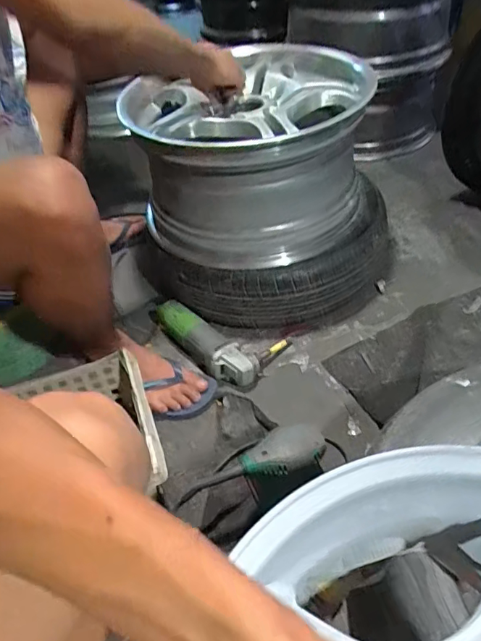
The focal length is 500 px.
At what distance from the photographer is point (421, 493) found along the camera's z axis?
38.9 centimetres

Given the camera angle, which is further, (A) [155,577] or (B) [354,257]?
(B) [354,257]

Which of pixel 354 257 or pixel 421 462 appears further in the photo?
pixel 354 257

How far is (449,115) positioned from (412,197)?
0.241m

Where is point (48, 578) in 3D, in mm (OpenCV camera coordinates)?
(-92, 123, 237)

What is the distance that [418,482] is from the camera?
0.387 meters

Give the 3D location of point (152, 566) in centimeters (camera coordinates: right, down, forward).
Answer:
(-3.7, 10.4, 20.9)

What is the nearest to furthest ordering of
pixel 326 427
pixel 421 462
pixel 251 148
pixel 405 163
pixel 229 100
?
pixel 421 462
pixel 251 148
pixel 326 427
pixel 229 100
pixel 405 163

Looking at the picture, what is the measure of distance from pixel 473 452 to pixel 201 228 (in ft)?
2.048

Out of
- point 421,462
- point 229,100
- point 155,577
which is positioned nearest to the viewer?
point 155,577

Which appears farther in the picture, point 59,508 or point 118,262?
point 118,262

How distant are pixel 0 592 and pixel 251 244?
68.1cm

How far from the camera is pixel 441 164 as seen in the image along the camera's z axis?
1.296m

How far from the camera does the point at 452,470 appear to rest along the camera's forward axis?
1.249ft

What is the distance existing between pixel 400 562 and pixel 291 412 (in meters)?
0.349

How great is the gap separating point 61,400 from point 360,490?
0.236 metres

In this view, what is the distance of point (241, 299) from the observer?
0.961m

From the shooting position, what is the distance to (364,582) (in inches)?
19.58

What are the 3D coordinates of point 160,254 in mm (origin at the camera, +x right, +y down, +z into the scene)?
(-168, -139, 1038)

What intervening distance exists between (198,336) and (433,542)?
54.4 cm

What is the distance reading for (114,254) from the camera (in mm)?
1306

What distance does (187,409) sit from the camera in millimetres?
867

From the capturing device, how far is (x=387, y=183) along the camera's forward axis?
1399 mm
